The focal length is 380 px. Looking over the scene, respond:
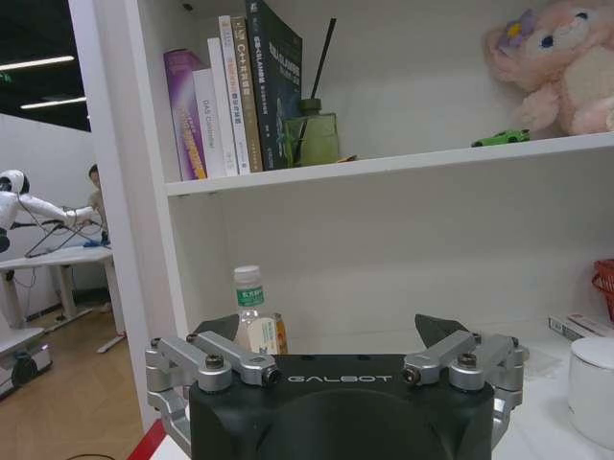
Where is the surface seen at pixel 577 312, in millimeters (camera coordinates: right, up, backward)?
(536, -156, -748)

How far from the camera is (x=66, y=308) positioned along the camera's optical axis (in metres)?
3.667

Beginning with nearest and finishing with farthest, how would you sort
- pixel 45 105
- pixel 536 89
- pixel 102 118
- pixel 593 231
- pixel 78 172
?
pixel 536 89, pixel 593 231, pixel 102 118, pixel 45 105, pixel 78 172

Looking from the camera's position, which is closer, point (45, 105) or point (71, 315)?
point (71, 315)

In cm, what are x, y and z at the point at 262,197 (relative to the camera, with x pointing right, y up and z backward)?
(-9.5, 7.7, -78.1)

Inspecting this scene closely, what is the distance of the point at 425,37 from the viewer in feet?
2.339

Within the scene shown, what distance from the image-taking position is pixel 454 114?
726mm

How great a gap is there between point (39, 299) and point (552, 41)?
15.617ft

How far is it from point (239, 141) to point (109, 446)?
5.849 feet

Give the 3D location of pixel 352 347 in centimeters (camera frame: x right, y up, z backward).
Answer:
(8.6, -22.0, -73.8)

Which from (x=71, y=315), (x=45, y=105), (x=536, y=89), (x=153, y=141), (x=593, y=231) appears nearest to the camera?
(x=153, y=141)

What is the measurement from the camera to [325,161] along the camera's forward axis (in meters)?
0.639

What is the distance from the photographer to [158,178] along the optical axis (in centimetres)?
54.7

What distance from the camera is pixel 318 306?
801mm

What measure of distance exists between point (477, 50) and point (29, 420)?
2625mm

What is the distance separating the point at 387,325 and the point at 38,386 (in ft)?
8.549

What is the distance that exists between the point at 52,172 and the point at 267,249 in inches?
185.27

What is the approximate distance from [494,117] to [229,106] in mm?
499

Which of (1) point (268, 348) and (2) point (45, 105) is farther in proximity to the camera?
(2) point (45, 105)

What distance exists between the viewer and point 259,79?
0.568 metres

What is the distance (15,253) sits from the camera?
3483mm

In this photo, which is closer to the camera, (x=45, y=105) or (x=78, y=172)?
(x=45, y=105)

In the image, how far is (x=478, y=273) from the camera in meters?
0.761
